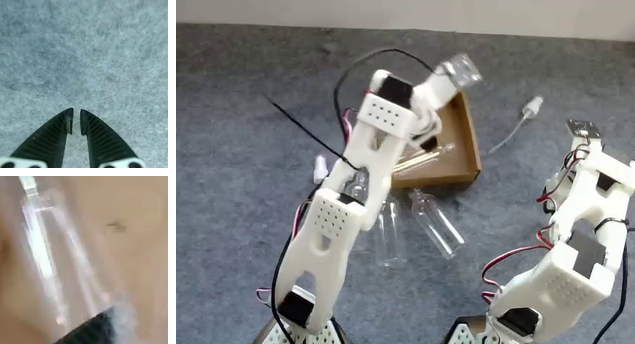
<question>Find the distance between the spot at column 70, row 190 and the camera. In centimetres, please.</question>
<answer>19.2</answer>
<question>Report the depth value at the spot at column 25, row 312. In centimetres, please.</question>
<answer>21.1</answer>
<question>What depth would a depth sensor at the camera report for the spot at column 137, row 317 in centimetres?</question>
<answer>19.0</answer>
<question>From the camera's point of view, is the spot at column 69, row 184 more than 40 cm away? True or false?</question>
<answer>False</answer>
<question>What depth does the camera see the spot at column 0, row 275 at in centimetres?</question>
<answer>21.2</answer>
<question>Camera-to-spot at column 126, row 291 range in centimetres?</question>
<answer>19.0</answer>
